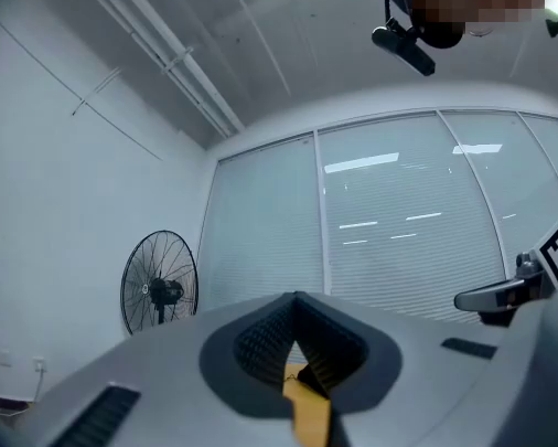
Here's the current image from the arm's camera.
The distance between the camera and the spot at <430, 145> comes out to 32.5 in.
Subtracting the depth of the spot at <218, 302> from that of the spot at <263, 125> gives 16.5 in.
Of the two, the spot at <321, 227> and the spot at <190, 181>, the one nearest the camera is the spot at <321, 227>.
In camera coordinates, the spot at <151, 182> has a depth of 46.6 in.
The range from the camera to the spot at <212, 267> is 49.9 in.
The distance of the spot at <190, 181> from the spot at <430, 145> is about 82.3 in.
